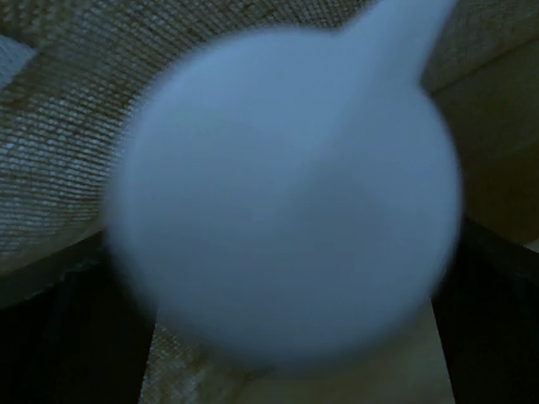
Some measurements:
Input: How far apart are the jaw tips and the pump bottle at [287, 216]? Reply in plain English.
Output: That's about 1.8 in.
